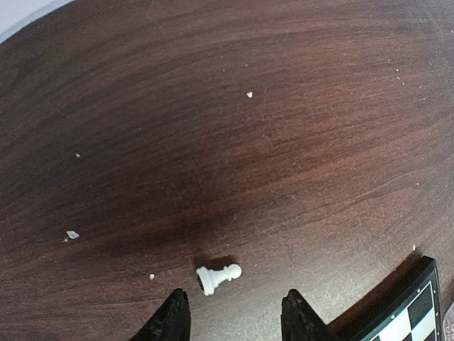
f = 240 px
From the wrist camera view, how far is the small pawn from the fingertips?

3.9 cm

